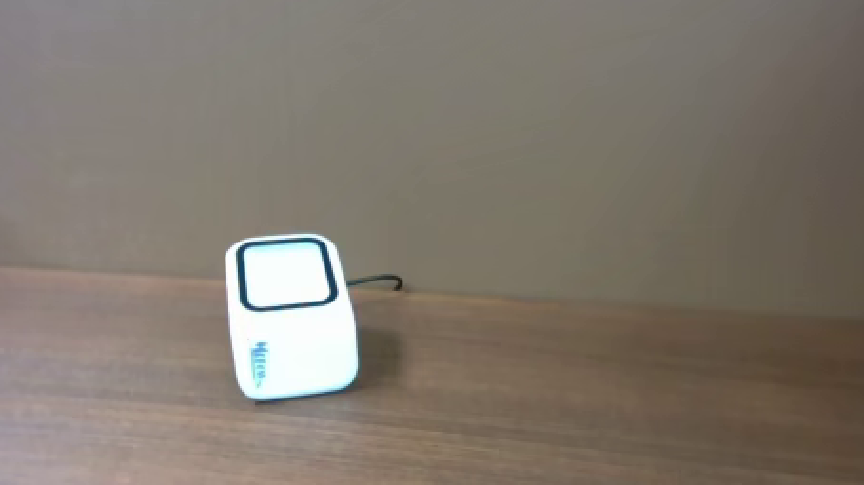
Width of the white scanner at (288, 290) please. Answer in centimetres. Leave out the unit.
8.7
Give me the range from the camera to the white scanner at (288, 290). Answer in centimetres. Leave out the unit.
46.9
